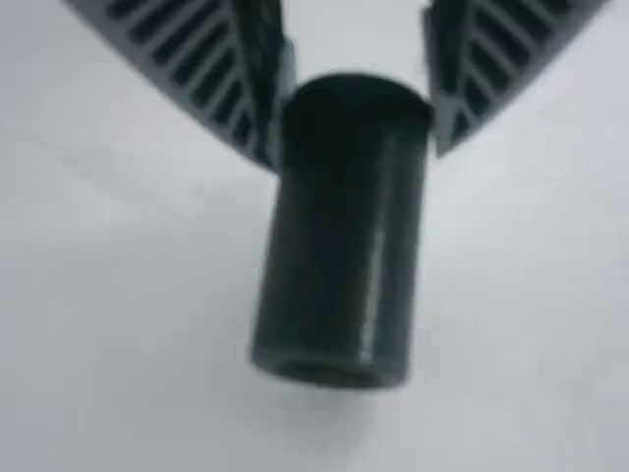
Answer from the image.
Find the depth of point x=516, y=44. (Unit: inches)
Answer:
3.1 inches from the camera.
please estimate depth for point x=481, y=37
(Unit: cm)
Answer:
7.9 centimeters from the camera.
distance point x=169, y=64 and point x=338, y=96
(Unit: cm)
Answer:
3.8 centimeters or so.
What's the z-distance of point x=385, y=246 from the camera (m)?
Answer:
Close to 0.094 meters.
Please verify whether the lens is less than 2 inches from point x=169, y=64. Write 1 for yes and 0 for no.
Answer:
0
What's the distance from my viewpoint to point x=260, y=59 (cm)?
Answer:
Its depth is about 9.2 centimeters.
